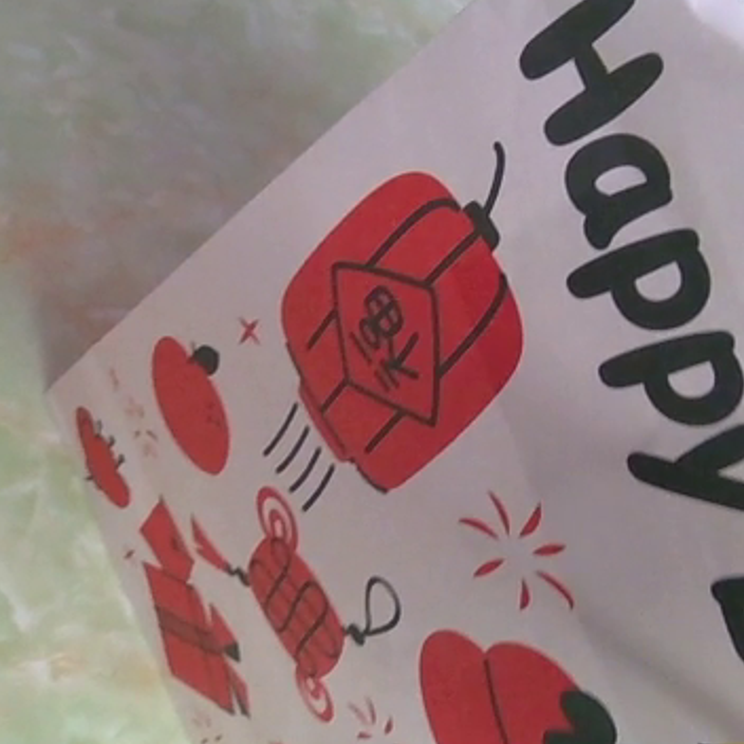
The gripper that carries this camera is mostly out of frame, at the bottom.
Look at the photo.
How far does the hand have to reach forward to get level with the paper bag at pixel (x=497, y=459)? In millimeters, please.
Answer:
52 millimeters
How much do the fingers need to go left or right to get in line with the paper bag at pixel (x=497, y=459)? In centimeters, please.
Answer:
right: 2.7 centimeters
